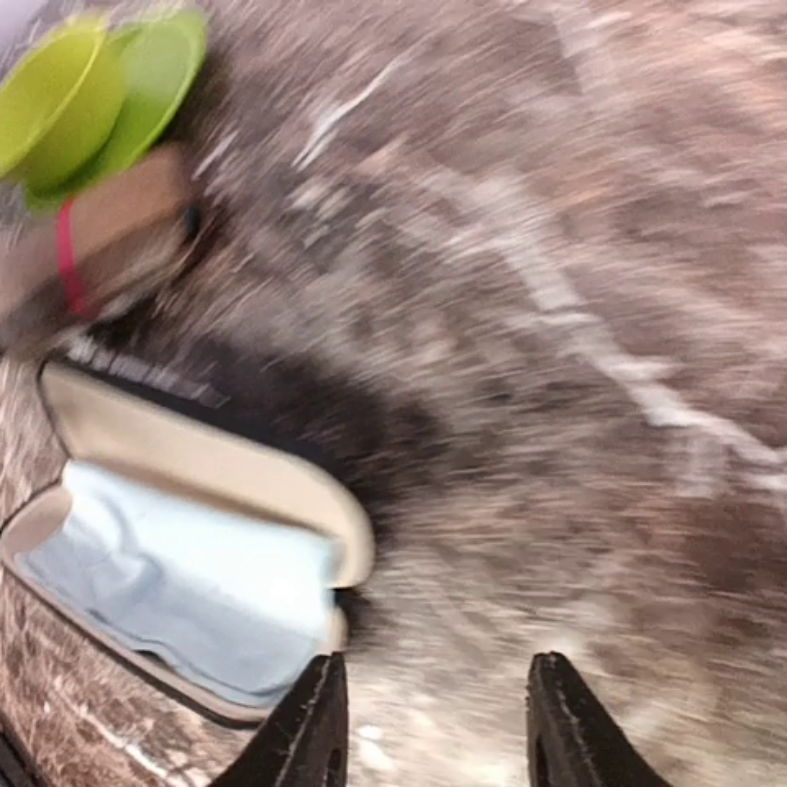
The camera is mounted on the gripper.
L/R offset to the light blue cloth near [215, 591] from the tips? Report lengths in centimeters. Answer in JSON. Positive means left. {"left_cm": 8.1}
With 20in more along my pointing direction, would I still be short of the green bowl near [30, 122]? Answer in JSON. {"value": false}
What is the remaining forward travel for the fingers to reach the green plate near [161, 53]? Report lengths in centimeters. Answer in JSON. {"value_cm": 26.5}
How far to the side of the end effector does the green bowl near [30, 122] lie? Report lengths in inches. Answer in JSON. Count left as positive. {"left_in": 10.3}
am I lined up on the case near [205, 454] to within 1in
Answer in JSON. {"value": false}
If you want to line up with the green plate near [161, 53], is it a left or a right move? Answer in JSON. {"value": "left"}
